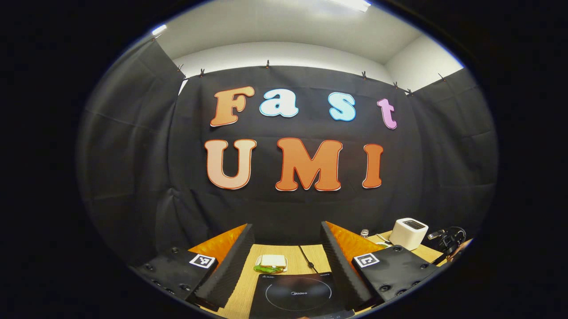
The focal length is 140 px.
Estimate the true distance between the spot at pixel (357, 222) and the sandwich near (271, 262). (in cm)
56.8

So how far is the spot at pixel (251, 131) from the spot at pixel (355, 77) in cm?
91.7

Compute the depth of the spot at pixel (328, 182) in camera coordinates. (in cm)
72.7

